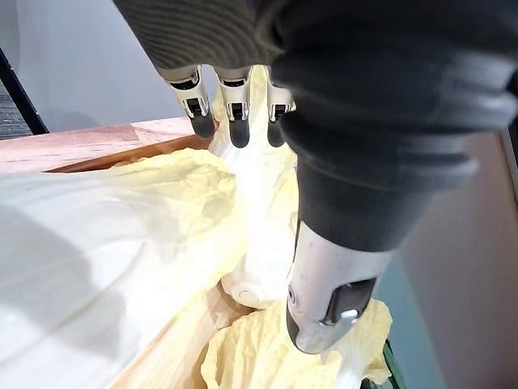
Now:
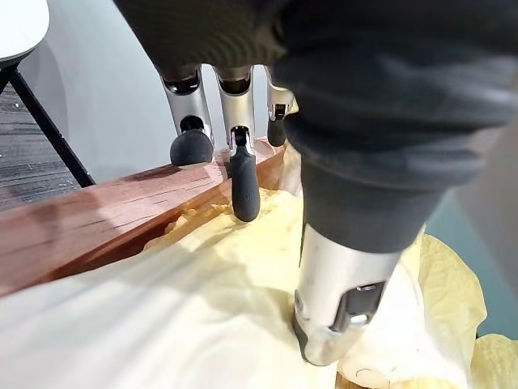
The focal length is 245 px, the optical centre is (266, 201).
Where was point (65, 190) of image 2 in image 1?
[11, 127]
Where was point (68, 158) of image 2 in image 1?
[16, 93]
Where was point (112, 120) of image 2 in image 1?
[70, 61]
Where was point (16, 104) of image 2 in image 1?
out of view
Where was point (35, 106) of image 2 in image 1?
out of view
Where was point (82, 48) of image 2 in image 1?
out of view
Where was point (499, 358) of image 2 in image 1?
hidden
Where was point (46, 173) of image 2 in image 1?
out of view
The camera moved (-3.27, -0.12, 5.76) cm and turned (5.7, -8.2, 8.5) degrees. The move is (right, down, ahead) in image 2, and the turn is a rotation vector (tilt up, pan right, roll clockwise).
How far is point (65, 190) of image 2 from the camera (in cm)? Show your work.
Match in image 1: (11, 127)
Lens distortion: small
Without the rotation = (11, 127) rotated by (-5.7, 8.2, -8.5) degrees = (73, 191)
Parallax in x = 73 - 65 = 8 px, too small to triangulate
Depth by eye ~ 63.7 cm
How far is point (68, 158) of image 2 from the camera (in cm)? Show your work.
Match in image 1: (16, 93)
Lens distortion: small
Without the rotation = (16, 93) rotated by (-5.7, 8.2, -8.5) degrees = (75, 162)
Parallax in x = 75 - 68 = 7 px, too small to triangulate
Depth by eye ~ 66.6 cm
